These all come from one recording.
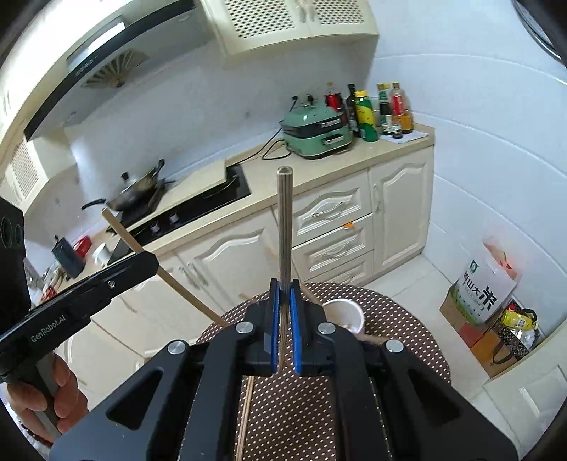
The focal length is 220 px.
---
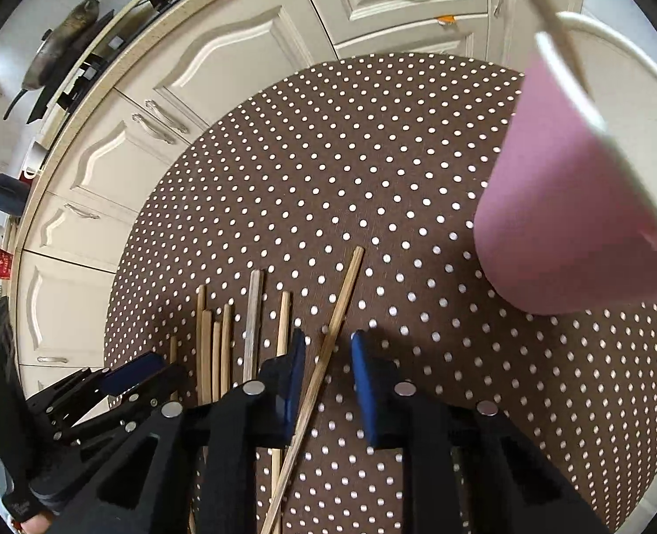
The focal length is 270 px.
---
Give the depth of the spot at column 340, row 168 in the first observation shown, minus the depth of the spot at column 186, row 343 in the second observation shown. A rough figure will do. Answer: 57 cm
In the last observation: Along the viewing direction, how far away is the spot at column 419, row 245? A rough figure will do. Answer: roughly 13 cm
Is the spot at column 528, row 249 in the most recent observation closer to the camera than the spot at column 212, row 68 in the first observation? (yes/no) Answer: yes
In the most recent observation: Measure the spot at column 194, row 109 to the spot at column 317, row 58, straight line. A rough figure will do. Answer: roughly 28 cm
